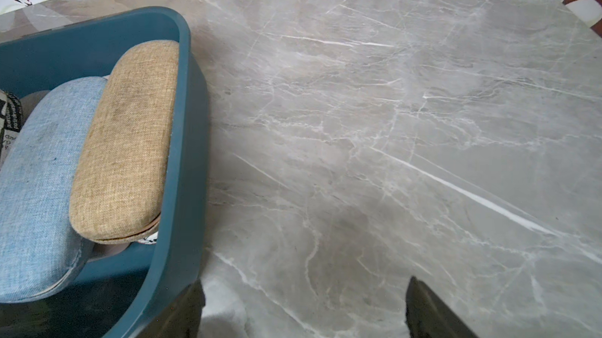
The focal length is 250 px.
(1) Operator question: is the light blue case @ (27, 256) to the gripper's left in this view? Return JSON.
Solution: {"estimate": true}
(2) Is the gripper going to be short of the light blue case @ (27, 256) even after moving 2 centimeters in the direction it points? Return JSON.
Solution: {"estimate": true}
